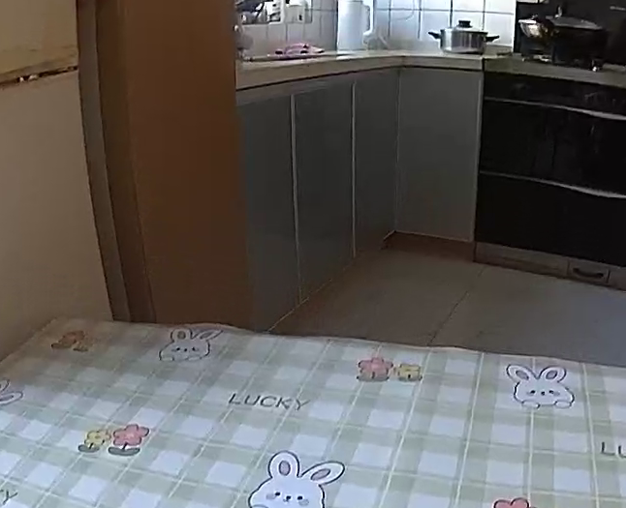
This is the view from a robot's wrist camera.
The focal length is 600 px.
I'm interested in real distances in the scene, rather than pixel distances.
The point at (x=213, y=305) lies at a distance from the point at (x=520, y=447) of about 0.838 m.
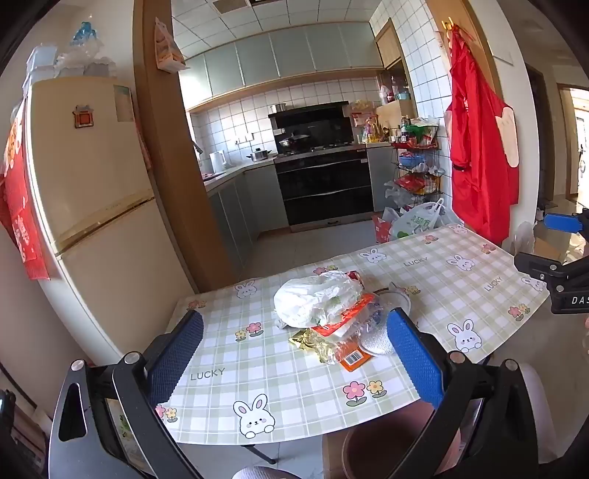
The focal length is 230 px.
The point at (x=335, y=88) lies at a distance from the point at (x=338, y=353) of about 2.794 m.
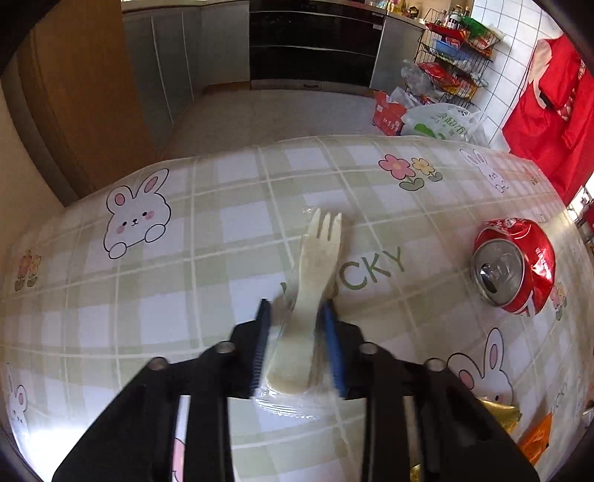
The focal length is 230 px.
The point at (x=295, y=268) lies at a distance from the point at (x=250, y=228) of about 0.043 m.
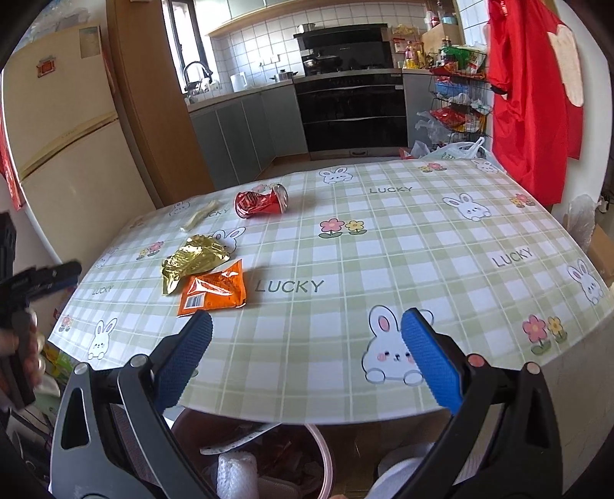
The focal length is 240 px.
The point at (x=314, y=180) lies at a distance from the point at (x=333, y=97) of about 1.589 m.
